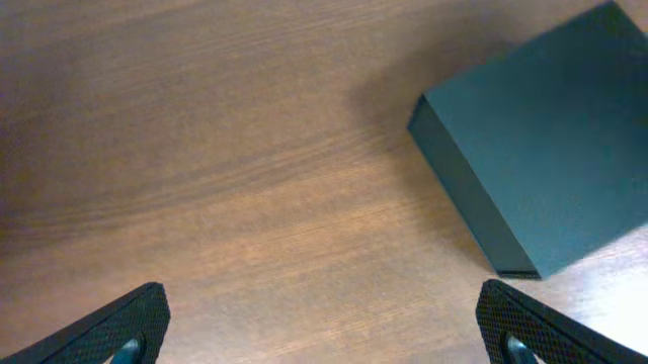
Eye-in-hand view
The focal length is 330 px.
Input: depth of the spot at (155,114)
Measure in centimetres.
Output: about 40.1 centimetres
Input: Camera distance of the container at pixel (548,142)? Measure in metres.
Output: about 0.274 metres
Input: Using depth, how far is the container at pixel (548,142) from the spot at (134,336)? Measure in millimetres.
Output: about 313 millimetres
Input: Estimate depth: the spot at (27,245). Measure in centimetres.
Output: about 37.0 centimetres
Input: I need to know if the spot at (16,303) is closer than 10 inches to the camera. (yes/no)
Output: no
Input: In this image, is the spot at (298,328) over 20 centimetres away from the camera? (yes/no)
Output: yes
